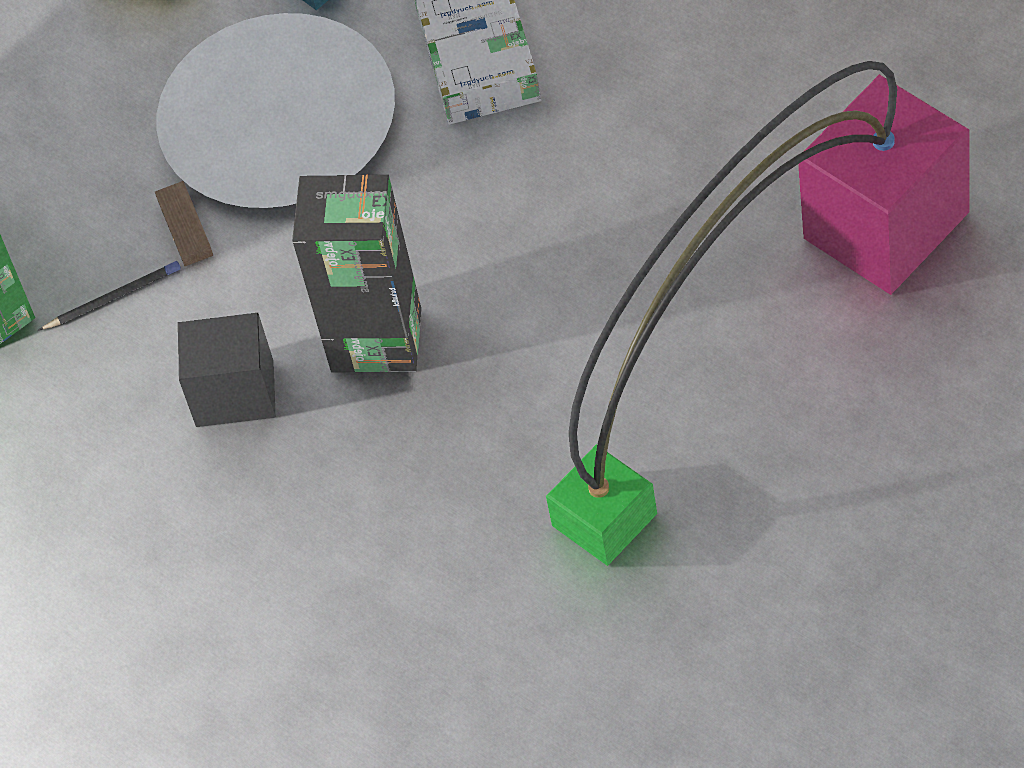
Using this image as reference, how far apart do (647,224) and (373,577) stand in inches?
15.96

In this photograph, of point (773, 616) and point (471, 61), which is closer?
point (773, 616)

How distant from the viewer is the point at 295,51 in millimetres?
3077

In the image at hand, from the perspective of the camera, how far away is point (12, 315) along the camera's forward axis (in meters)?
2.937

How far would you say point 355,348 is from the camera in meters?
2.862

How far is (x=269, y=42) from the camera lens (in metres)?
3.082

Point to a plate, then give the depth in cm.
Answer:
[274, 108], 305.0 cm

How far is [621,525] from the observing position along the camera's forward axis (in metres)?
2.743

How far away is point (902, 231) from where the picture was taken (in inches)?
110.91

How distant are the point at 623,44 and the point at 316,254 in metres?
0.445

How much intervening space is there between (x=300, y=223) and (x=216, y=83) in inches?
14.68

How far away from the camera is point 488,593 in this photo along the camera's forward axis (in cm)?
276.7

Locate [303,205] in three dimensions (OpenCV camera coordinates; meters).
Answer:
(-0.168, -0.144, 2.746)

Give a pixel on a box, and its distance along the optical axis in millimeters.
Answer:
[357,272], 2764 millimeters

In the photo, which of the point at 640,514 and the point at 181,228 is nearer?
the point at 640,514

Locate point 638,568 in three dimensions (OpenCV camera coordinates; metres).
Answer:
(0.102, 0.149, 2.764)

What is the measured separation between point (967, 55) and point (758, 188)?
1.406 feet

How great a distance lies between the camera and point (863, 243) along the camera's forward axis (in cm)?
284.2
